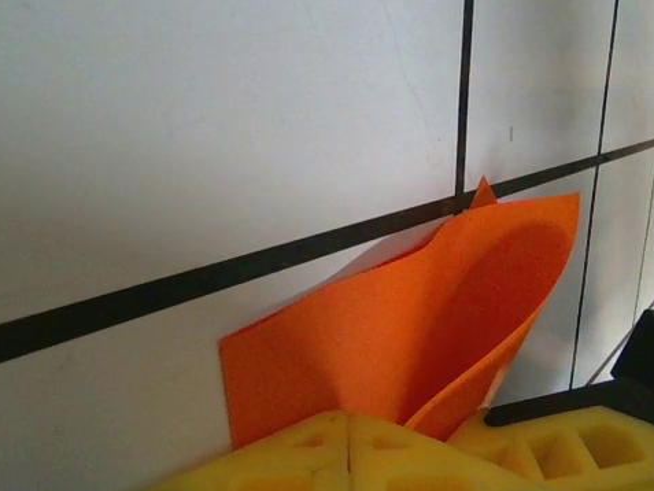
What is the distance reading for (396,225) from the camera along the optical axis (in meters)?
0.100

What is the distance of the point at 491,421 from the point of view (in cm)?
11.7

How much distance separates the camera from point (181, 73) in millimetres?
62

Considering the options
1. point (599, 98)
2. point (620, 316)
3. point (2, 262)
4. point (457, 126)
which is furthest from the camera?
point (620, 316)

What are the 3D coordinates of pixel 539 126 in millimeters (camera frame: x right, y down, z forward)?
(57, -32, 144)

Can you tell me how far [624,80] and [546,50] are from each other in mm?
79

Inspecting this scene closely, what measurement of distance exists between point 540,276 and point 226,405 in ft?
0.256

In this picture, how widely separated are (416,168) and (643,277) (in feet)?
0.794

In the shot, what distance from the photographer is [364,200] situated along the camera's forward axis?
0.301 feet

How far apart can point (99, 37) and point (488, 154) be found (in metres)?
0.091

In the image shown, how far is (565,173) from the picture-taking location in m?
0.165

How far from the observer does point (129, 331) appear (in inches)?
2.48

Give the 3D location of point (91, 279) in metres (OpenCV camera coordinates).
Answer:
(-0.025, 0.004, 0.058)

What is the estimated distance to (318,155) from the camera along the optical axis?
0.081 m

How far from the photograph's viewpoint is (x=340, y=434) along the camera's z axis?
3.19 inches

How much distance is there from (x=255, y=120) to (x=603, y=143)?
0.162 metres

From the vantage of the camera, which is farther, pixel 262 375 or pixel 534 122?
pixel 534 122

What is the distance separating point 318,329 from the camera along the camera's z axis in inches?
3.39

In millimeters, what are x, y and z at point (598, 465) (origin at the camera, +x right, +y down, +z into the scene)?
(57, 47, 113)

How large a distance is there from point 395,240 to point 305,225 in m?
0.025

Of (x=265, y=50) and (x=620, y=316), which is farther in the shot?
(x=620, y=316)

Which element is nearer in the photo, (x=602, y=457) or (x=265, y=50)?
(x=265, y=50)

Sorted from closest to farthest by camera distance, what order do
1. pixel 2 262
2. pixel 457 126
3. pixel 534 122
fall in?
pixel 2 262 < pixel 457 126 < pixel 534 122
